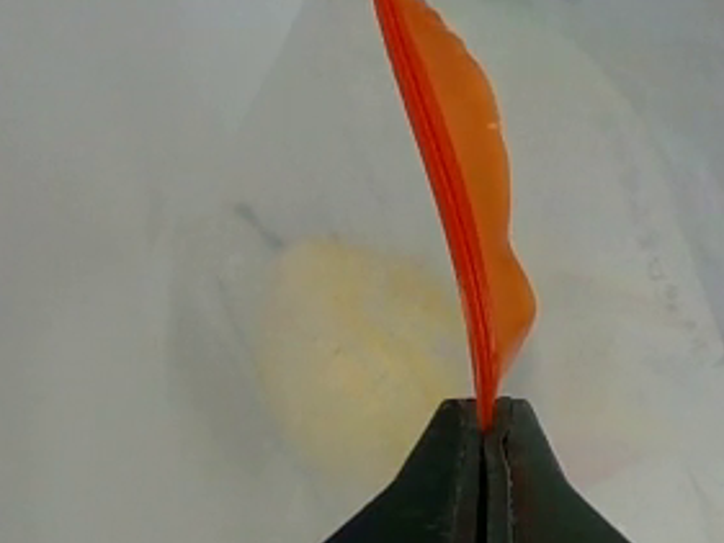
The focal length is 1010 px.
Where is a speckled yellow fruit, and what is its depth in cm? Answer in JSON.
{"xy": [359, 335], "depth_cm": 41.9}
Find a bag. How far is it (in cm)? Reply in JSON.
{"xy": [532, 165], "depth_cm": 42.7}
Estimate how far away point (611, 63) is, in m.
0.439
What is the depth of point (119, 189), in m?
0.432
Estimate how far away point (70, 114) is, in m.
0.439
